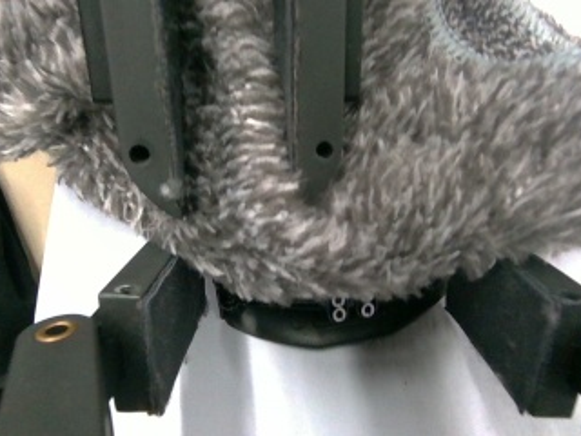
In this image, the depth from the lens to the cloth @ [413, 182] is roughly 6.5 centimetres.
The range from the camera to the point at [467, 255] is 6.6 centimetres.
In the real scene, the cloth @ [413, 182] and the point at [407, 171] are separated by 0.2 centimetres, point to point.
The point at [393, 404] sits 9.6 centimetres from the camera.
